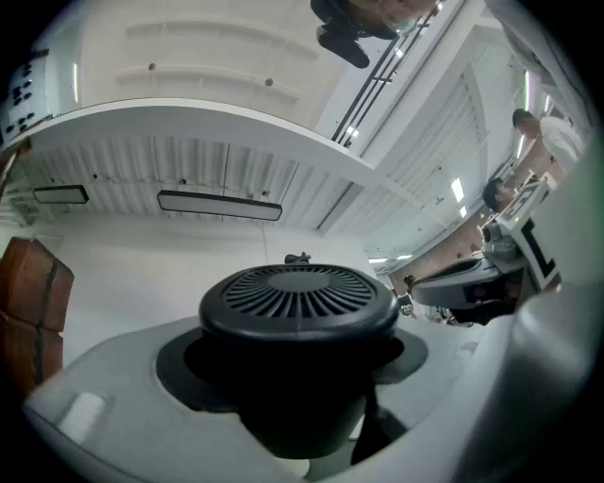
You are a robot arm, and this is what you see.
* **3D distance between the point at (261,257) and the point at (390,234):** 3.37 m.
* **distance the point at (252,208) to the point at (344,213):** 1.35 m.
* **distance camera to the point at (215,155):** 1.12 m.
* **the point at (261,257) z-depth:** 1.75 m.
* **depth reading for the point at (386,127):** 1.20 m.
